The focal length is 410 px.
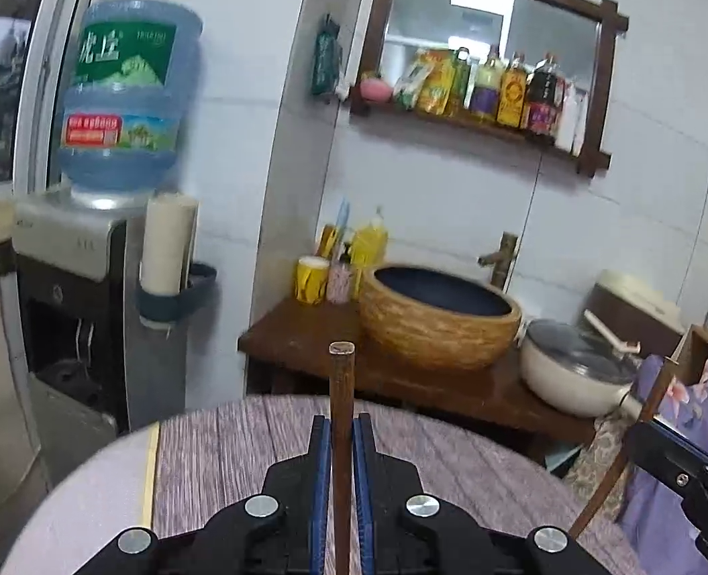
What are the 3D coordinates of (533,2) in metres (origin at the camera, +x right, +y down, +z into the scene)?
(0.519, -0.835, 0.895)

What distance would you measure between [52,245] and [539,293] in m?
1.201

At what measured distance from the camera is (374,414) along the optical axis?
646mm

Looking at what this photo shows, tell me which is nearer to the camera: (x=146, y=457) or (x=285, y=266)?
(x=146, y=457)

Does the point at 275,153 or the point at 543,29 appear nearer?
the point at 275,153

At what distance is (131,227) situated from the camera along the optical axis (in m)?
0.625

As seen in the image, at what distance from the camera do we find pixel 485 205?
109.0 cm

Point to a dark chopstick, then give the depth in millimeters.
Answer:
[341,476], 114 millimeters

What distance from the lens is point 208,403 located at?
971 millimetres

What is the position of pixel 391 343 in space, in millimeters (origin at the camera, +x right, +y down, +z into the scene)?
(76, 112, 826)

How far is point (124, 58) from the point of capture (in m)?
0.550

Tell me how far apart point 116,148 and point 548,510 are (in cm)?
90.7

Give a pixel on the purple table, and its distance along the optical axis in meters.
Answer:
[234, 463], 0.475 meters

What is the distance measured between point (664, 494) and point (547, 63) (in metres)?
1.049

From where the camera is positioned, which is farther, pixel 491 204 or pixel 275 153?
pixel 491 204

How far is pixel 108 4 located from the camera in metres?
0.506

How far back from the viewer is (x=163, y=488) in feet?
1.312

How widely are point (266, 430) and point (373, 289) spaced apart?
1.280 ft

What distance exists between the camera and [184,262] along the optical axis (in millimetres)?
677
